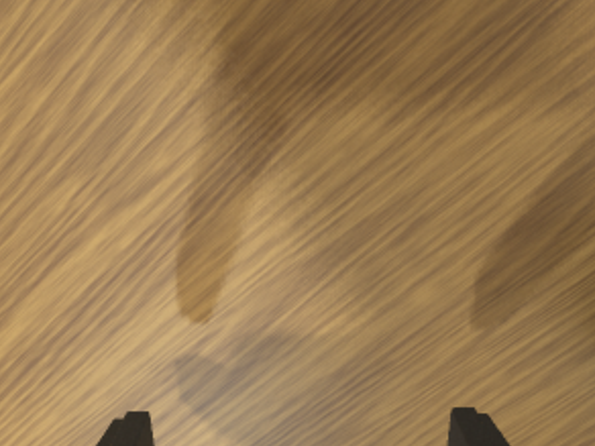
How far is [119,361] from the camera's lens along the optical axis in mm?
145

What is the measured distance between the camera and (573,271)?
13.4cm

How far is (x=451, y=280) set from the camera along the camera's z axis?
136 millimetres

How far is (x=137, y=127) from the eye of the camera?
127 millimetres

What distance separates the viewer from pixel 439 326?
139mm

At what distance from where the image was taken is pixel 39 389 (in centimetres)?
14.8
